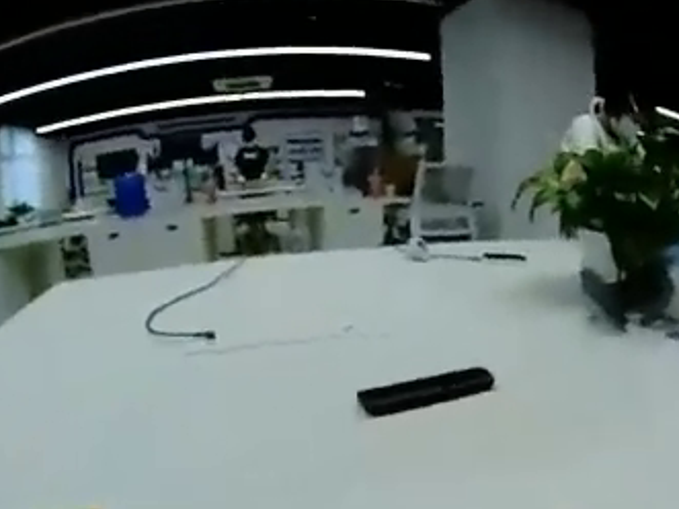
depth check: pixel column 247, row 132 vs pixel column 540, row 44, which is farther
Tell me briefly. Farther: pixel column 247, row 132
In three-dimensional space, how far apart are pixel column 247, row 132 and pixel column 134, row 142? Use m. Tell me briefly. Roughly 1.23 m in a straight line.
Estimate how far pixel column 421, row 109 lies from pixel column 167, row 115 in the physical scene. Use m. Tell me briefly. Around 2.71 m.
